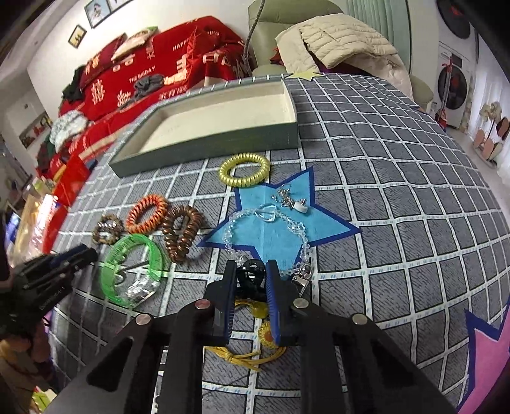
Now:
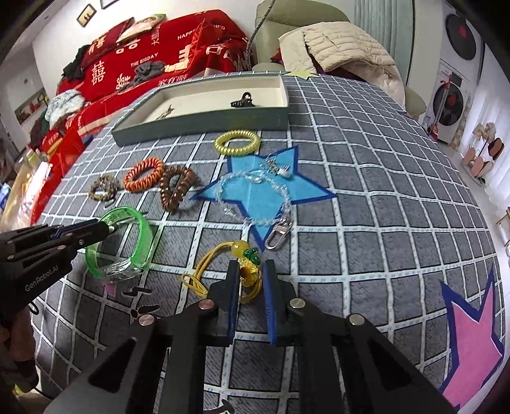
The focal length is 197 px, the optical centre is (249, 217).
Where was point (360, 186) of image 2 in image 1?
[385, 213]
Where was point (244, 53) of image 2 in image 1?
[242, 57]
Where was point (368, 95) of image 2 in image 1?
[378, 91]
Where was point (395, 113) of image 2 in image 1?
[408, 110]
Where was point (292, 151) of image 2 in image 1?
[307, 175]
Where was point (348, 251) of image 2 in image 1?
[374, 298]
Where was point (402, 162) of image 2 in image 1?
[425, 172]
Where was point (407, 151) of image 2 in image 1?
[429, 156]
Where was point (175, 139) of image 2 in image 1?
[177, 168]
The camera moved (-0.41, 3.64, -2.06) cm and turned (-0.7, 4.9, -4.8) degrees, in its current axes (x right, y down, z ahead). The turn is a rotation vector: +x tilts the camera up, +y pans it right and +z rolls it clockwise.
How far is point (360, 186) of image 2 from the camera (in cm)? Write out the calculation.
In image 1: (385, 213)
Lens distortion: too large to triangulate
Depth by eye ≈ 17.9 cm
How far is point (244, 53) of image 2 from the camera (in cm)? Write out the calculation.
In image 1: (242, 57)
Lens distortion: too large to triangulate
Depth by eye ≈ 103.9 cm
